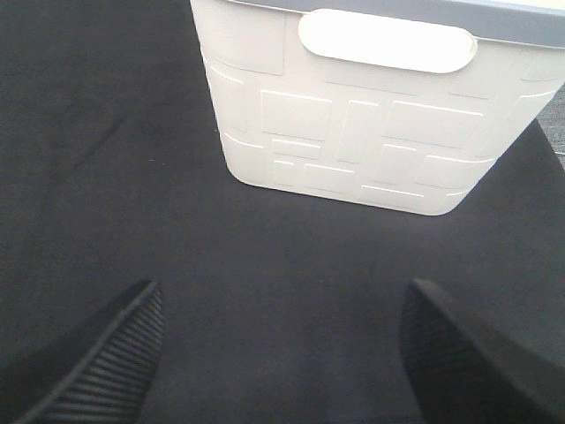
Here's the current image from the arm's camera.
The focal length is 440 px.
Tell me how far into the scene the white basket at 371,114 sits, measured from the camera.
28.5 cm

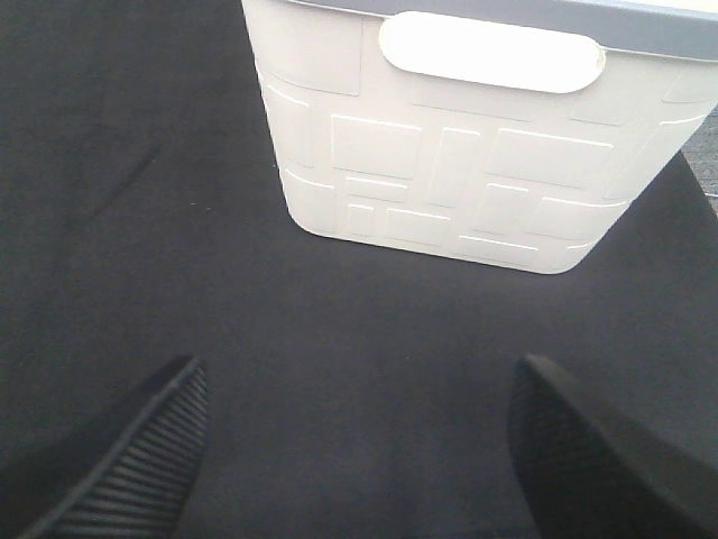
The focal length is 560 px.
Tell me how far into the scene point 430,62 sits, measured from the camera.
23.9 cm

